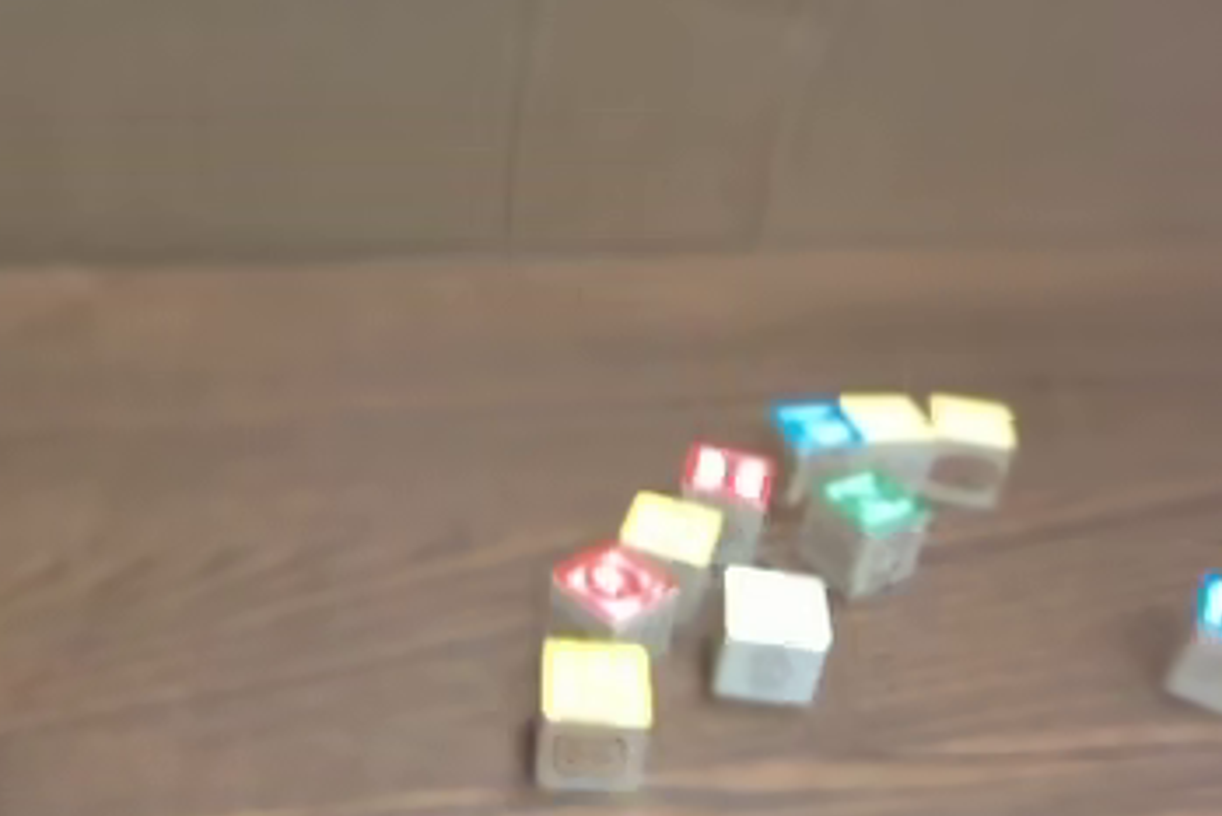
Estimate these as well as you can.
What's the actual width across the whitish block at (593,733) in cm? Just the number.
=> 3.0
